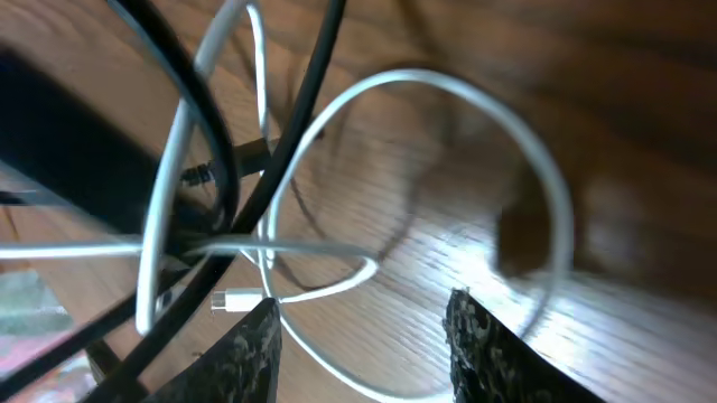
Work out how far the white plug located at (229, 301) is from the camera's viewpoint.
21.1 cm

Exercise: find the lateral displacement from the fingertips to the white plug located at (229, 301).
7.4 cm left

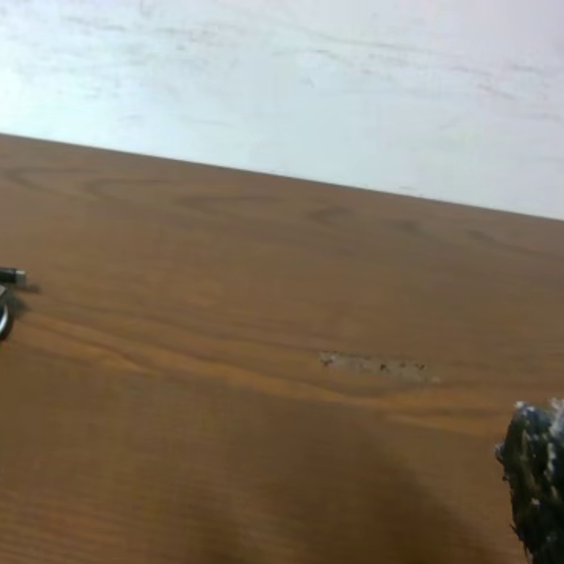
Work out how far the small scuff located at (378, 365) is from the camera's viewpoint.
34.4 cm

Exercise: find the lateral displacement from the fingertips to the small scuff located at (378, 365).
9.3 cm right

